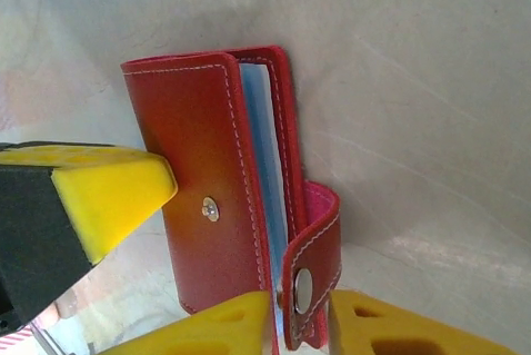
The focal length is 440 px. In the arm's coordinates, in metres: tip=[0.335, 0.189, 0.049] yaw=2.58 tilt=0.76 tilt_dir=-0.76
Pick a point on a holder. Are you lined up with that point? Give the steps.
Holder: at (191, 138)
Spot straight below the gripper: (392, 246)
Error right in the image ≈ -0.065 m
Error up in the image ≈ 0.021 m
Image right, in the arm's axes = (cos(yaw), sin(yaw)) = (cos(2.58), sin(2.58)) = (-0.846, 0.533)
Image up, in the arm's axes = (-sin(yaw), cos(yaw)) = (-0.533, -0.846)
Move = error right × image right + error up × image up = -0.065 × (-0.846, 0.533) + 0.021 × (-0.533, -0.846) = (0.044, -0.052) m
New position = tip + move = (0.335, 0.189) + (0.044, -0.052) = (0.379, 0.137) m
Length of the move = √(0.044² + (-0.052)²) = 0.068 m
Lined up (within 0.02 m)? 0.068 ≥ 0.02, so no
